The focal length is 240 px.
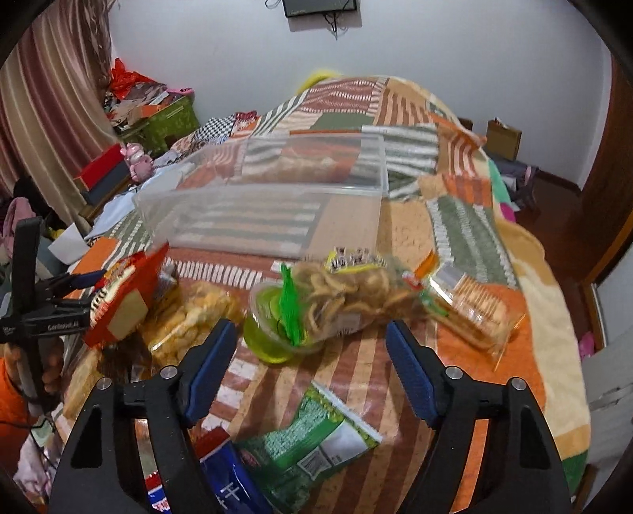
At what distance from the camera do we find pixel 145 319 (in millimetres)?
154

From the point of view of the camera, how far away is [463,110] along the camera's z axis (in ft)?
3.495

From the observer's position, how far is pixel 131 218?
0.322m

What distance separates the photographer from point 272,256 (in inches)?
8.91

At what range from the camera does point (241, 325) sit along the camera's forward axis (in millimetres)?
184

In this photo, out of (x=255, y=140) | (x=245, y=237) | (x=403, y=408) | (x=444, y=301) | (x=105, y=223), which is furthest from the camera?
(x=105, y=223)

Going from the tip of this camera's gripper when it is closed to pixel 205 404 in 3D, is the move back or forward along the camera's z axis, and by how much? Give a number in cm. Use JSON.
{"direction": "back", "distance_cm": 6.0}

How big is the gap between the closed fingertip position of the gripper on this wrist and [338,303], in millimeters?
28

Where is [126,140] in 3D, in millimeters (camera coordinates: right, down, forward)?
(-1291, -861, 1200)

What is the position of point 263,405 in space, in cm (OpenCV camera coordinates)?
(-3.0, 9.3, 13.8)

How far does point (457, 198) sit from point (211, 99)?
5.979 feet

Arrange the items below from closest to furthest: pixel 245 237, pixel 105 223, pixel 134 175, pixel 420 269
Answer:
pixel 420 269, pixel 245 237, pixel 105 223, pixel 134 175

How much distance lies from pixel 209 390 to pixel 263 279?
0.447 ft

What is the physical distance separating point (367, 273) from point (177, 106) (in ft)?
6.004

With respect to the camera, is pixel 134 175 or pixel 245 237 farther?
pixel 134 175

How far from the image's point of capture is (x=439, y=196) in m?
0.252

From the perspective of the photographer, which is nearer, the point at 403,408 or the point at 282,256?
the point at 403,408

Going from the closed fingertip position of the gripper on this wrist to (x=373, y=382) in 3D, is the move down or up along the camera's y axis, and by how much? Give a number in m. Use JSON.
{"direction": "down", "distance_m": 0.040}

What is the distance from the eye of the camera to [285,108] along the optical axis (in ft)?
1.730

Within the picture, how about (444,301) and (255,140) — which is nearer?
(444,301)

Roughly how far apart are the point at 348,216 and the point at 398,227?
0.085m

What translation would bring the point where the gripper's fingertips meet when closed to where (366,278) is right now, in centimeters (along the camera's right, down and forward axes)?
(3.3, -2.7, 1.6)

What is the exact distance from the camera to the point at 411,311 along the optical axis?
6.37 inches

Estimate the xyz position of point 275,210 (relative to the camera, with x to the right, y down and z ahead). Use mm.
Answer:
(-27, -40, 185)

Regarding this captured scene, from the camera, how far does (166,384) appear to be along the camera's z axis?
6.4 cm

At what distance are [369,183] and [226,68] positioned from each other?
1.606m

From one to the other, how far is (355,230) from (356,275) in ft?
0.154
